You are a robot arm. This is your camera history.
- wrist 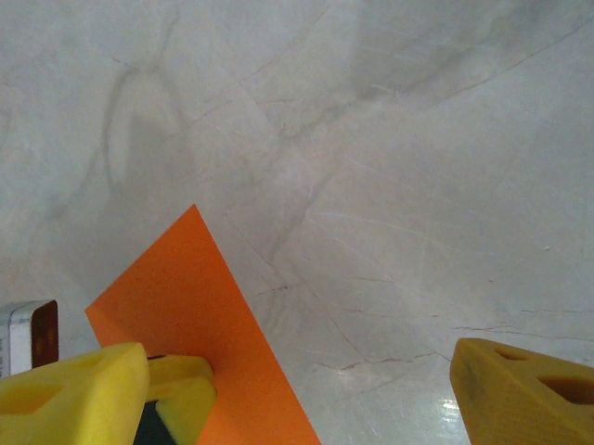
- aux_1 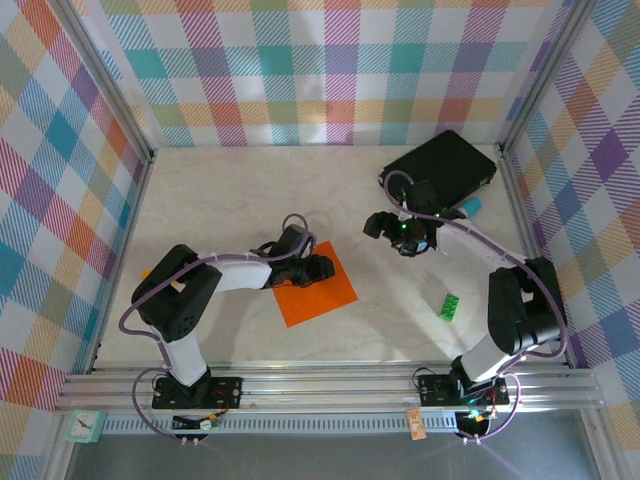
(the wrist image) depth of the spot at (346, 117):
170 millimeters.
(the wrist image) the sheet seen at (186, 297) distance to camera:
255 millimeters.
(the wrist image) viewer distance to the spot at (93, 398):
71 millimeters.
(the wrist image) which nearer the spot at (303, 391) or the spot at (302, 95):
The spot at (302, 95).
